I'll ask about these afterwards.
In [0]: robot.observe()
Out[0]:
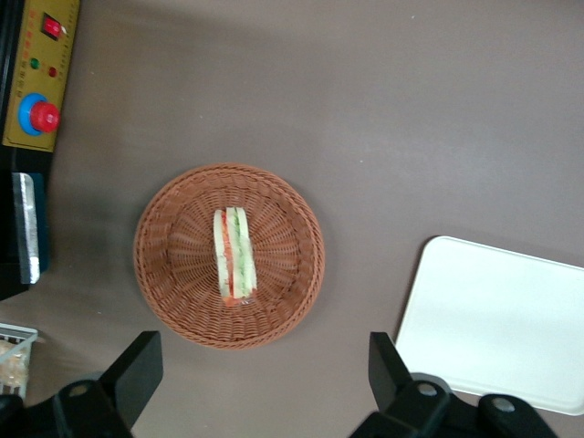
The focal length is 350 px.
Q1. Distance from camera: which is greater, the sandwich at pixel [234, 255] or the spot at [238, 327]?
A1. spot at [238, 327]

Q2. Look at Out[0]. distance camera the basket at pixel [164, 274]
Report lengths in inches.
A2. 22.9

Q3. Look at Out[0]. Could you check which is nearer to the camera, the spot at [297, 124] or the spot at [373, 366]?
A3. spot at [373, 366]

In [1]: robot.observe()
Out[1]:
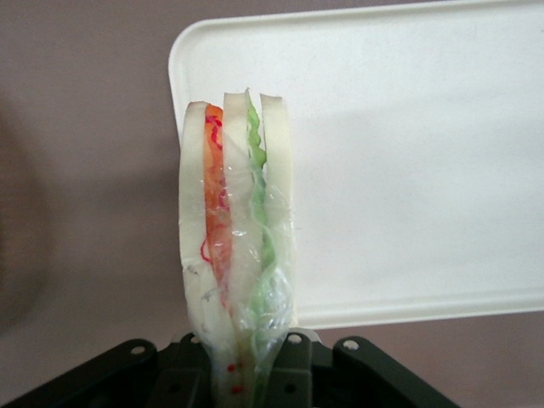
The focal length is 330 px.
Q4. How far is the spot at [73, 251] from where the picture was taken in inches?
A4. 12.1

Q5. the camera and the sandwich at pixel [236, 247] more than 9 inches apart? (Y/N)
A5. N

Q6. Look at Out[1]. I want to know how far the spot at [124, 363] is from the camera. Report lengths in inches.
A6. 4.1

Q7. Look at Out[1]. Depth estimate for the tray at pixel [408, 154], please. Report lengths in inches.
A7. 11.1

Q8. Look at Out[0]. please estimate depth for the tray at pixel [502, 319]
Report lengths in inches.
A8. 24.4

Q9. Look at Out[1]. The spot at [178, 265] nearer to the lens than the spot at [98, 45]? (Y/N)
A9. N

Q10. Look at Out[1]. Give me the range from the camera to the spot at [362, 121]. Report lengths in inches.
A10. 10.8

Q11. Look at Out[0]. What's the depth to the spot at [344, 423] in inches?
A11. 25.6

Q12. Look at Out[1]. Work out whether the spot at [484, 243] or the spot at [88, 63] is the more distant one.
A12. spot at [484, 243]

